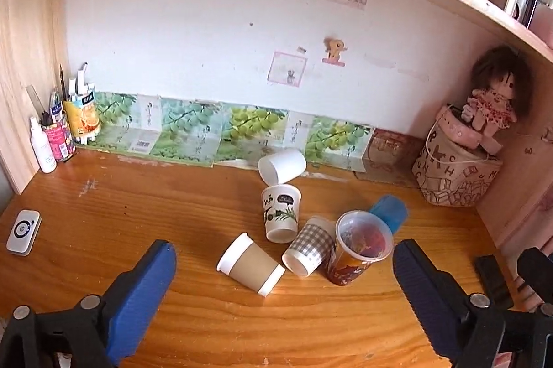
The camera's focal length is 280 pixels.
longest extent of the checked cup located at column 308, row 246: 0.104 metres
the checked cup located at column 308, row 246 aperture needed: 0.059 metres
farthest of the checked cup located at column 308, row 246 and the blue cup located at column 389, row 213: the blue cup
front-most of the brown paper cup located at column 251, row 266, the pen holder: the brown paper cup
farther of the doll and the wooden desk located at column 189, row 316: the doll
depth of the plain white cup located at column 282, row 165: 0.570 metres
